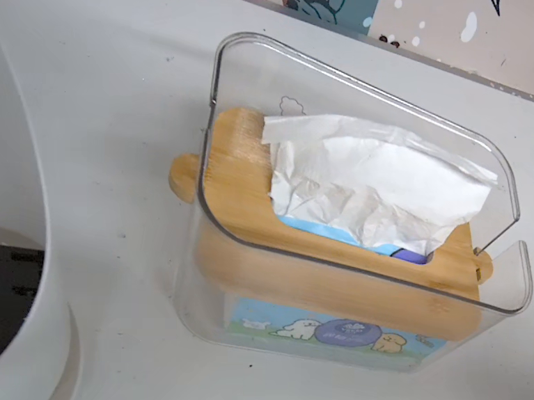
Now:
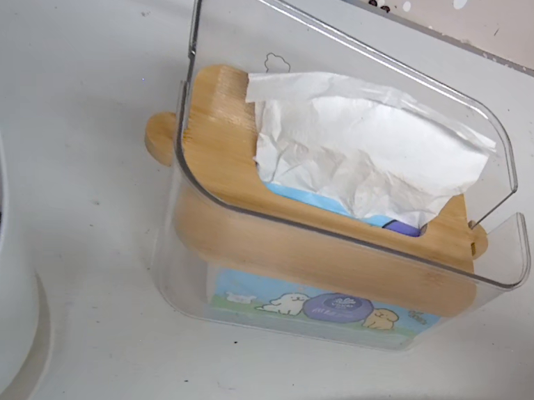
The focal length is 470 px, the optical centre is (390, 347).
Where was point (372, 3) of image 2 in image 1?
[383, 39]
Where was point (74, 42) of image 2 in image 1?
[105, 88]
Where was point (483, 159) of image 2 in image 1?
[486, 191]
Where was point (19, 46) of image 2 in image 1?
[55, 93]
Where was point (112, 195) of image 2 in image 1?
[137, 229]
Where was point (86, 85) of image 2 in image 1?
[115, 127]
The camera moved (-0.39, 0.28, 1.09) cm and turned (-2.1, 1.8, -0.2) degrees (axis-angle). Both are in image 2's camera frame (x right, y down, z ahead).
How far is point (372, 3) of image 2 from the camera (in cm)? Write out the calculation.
In image 1: (383, 39)
Lens distortion: small, but non-square pixels can throw off triangulation
Depth ≈ 47.8 cm
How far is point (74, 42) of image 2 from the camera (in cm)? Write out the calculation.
In image 1: (105, 88)
Lens distortion: small, but non-square pixels can throw off triangulation
Depth ≈ 28.2 cm
